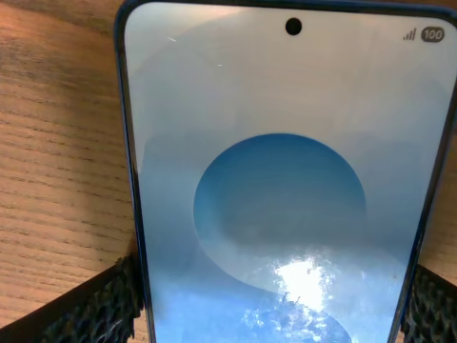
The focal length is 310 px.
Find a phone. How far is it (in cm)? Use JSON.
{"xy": [291, 95], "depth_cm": 6.7}
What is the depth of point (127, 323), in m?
0.092
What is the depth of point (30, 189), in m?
0.085
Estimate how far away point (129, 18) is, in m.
0.062
